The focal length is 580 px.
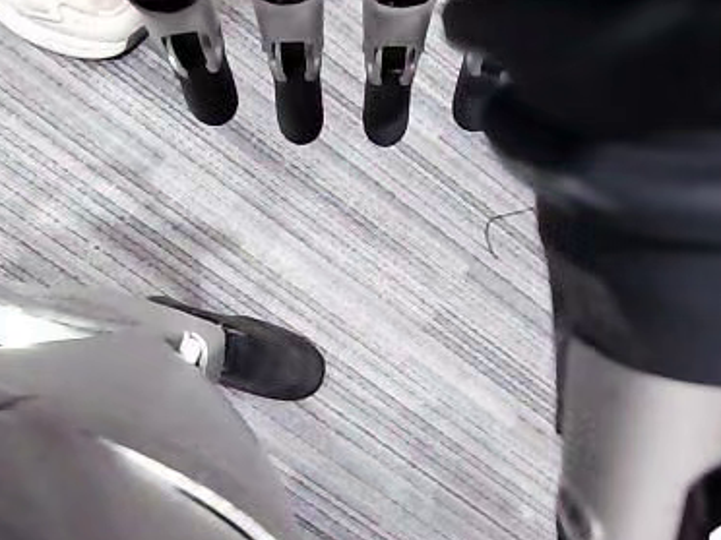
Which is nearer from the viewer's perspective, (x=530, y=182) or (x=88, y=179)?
(x=530, y=182)

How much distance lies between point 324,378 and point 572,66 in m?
0.528

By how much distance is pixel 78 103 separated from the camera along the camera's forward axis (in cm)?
54.2

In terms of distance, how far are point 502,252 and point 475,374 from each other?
132mm

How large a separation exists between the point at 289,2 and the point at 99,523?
0.385 feet

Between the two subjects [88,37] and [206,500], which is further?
[88,37]

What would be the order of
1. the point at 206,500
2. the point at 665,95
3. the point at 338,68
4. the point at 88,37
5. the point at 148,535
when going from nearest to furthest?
the point at 665,95, the point at 148,535, the point at 206,500, the point at 88,37, the point at 338,68

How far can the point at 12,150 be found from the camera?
528mm

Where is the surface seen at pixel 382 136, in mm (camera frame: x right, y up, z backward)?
(8, 48, -209)

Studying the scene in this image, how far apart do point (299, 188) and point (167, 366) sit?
1.171 ft

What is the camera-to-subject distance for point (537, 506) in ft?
1.957

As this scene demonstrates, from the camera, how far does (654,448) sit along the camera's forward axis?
0.076 meters

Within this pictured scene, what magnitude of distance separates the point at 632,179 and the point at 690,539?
0.056 m

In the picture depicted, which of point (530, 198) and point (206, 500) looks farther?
point (530, 198)

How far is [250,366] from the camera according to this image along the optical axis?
517 millimetres

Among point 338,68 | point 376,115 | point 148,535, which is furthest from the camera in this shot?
point 338,68

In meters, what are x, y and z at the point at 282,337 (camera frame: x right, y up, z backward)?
(-0.073, -0.063, -0.549)

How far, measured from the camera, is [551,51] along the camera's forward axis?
0.058 metres

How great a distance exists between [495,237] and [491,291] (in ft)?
0.191

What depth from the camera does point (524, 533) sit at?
0.590m

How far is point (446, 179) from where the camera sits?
0.615 meters

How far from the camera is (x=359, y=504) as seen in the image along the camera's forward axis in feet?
1.838

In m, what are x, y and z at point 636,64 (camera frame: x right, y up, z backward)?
(0.025, 0.019, -0.053)
